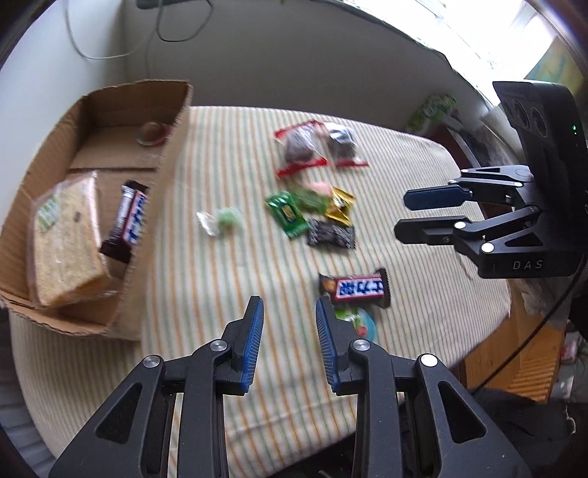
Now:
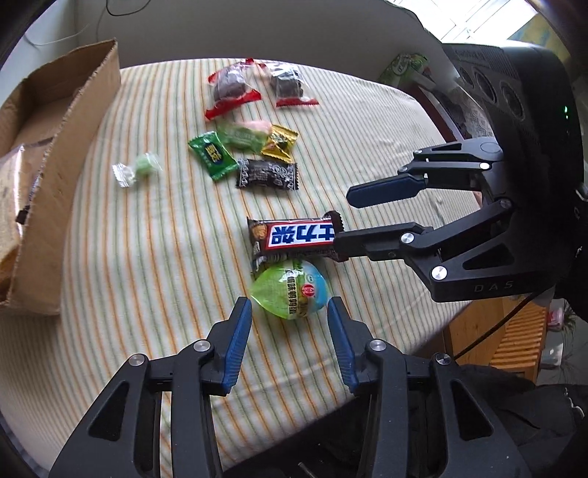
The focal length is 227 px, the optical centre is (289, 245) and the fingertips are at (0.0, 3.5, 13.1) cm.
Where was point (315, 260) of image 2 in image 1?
[366, 307]
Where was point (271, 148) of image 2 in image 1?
[334, 211]
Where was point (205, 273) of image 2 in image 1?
[284, 314]
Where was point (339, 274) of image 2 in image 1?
[382, 318]
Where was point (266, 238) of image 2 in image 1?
[334, 291]
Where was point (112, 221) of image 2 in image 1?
[199, 263]
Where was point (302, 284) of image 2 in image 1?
[358, 326]
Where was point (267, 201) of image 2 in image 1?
[331, 258]
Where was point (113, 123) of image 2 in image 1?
[189, 167]
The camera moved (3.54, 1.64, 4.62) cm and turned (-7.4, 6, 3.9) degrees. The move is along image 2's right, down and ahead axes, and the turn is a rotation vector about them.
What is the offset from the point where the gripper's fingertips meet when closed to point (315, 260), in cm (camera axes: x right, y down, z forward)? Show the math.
Same point in image 1: (366, 307)
Lens distortion: too large to triangulate
Estimated depth ≈ 17.5 cm
Right of the camera = (x − centre x) × depth / focal length = (315 − 289) × 17.5 / 227 = 2.0 cm
Down from the camera = (y − centre y) × depth / focal length = (260 − 245) × 17.5 / 227 = 1.2 cm
From the fingertips = (right, down, depth) − fingertips = (2.0, 1.2, 17.5) − (0.0, 3.5, 13.1) = (2.0, -2.3, 4.4) cm
Is that point where the fingertips would close? no
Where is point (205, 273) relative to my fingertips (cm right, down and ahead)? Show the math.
Same point in image 1: (284, 314)
Lens distortion: too large to triangulate
Estimated depth ≈ 14.4 cm
Right of the camera ≈ -5.6 cm
Down from the camera ≈ 1.9 cm
From the fingertips = (right, down, depth) − fingertips = (-5.6, 1.9, 14.4) − (0.0, 3.5, 13.1) = (-5.6, -1.6, 1.3) cm
Is that point where the fingertips would close? no
